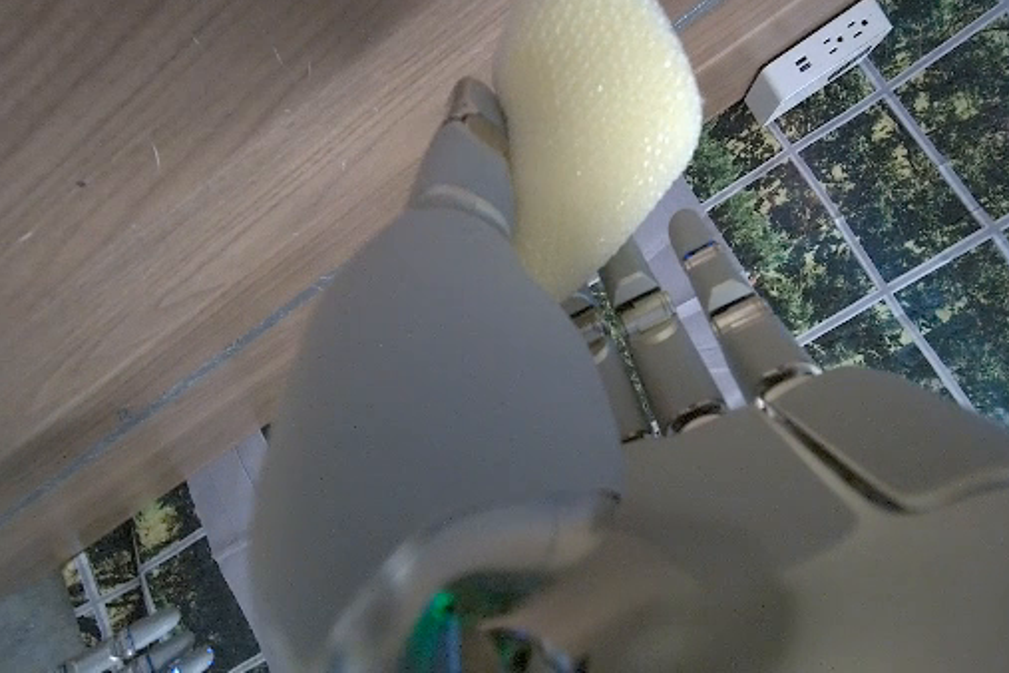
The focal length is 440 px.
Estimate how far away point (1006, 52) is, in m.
0.530
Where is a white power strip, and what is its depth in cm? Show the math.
Location: (820, 58)
Edges: (802, 40), (831, 81)
Size in pixels = sqrt((831 - 802)**2 + (81 - 40)**2) = 50 px
Physical size ~ 5.6 cm
Depth = focal length * physical size / size in pixels = 440 * 5.6 / 50 = 49.3 cm
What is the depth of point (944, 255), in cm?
53.5
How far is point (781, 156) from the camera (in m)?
0.587
